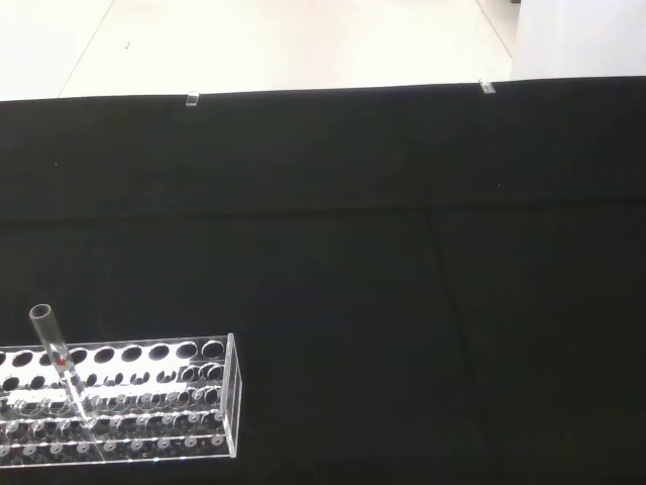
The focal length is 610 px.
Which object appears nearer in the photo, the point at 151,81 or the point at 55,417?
the point at 55,417

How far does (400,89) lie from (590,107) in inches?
12.15

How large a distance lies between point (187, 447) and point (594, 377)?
391 mm

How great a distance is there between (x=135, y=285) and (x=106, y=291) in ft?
0.105

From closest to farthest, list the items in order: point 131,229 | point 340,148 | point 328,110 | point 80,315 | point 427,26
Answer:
point 80,315
point 131,229
point 340,148
point 328,110
point 427,26

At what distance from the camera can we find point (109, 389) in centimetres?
53.6

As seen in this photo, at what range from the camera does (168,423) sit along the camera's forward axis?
1.778ft

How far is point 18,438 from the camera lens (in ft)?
1.807

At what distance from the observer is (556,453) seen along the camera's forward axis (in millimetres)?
546

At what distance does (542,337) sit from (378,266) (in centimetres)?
19.7

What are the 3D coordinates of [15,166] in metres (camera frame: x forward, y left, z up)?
(0.896, 0.447, 0.111)

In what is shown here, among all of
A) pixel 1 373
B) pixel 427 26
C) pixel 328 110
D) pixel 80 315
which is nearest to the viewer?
pixel 1 373

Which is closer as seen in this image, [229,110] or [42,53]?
[229,110]

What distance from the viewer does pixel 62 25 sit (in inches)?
94.13

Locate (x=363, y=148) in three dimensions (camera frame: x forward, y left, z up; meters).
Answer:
(0.924, -0.057, 0.143)

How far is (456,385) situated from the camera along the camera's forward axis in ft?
1.969

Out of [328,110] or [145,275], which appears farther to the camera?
[328,110]

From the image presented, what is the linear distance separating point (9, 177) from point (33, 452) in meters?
0.465

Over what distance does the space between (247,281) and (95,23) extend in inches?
81.90

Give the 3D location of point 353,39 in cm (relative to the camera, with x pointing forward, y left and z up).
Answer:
(229.0, -10.2, 75.4)

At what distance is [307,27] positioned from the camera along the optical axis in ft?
7.773

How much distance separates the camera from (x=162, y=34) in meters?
2.334

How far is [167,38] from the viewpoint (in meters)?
2.303
